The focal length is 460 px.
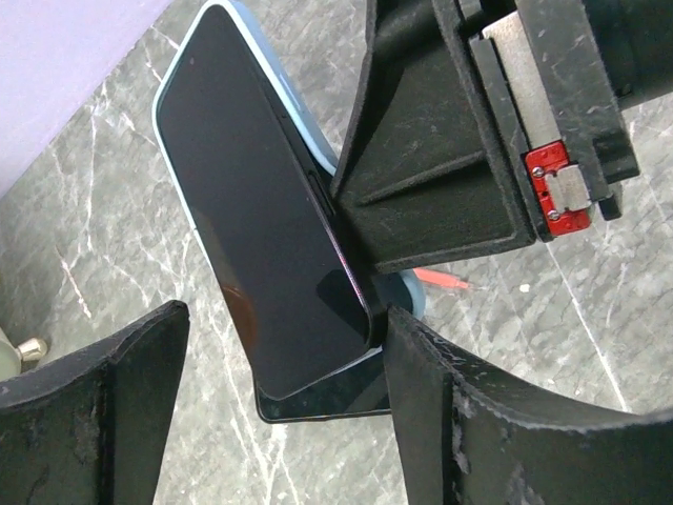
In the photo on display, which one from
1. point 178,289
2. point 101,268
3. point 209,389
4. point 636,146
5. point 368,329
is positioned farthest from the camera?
point 101,268

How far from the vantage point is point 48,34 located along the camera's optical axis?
17.74 inches

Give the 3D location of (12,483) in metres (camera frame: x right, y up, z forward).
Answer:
(-0.044, -0.031, 0.057)

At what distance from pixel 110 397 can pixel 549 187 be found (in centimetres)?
10.1

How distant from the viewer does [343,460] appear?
0.37m

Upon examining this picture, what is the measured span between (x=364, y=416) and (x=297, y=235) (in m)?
0.25

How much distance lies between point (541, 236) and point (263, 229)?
95mm

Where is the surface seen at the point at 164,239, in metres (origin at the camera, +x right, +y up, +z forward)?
(-0.178, 0.014, 0.458)

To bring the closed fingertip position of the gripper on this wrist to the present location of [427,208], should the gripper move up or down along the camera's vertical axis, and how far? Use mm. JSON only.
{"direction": "up", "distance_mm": 31}

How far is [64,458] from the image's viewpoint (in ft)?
0.23

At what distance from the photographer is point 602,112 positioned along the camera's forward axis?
0.09 m

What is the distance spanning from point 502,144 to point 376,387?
287 mm

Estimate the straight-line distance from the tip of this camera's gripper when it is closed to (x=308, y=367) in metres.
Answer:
0.03

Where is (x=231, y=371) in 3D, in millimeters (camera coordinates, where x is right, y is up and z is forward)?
(-97, -110, 412)

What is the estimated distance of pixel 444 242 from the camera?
132 mm

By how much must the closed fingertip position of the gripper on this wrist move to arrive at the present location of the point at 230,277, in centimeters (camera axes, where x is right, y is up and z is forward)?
(-2.5, 0.8, 3.2)

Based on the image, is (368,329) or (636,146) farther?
(636,146)

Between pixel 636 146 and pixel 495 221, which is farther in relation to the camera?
pixel 636 146

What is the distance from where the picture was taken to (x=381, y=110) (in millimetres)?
133

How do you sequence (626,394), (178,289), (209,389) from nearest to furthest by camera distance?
(626,394) → (209,389) → (178,289)

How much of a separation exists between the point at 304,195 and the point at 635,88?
9.2 cm

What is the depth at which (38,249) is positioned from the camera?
1.681 ft

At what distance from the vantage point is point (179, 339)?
135mm

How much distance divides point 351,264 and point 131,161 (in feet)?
1.40

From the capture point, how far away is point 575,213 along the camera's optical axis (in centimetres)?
10.1

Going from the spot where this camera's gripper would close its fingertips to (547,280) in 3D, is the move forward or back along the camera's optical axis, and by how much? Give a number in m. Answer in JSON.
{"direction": "forward", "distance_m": 0.200}

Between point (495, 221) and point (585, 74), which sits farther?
point (495, 221)
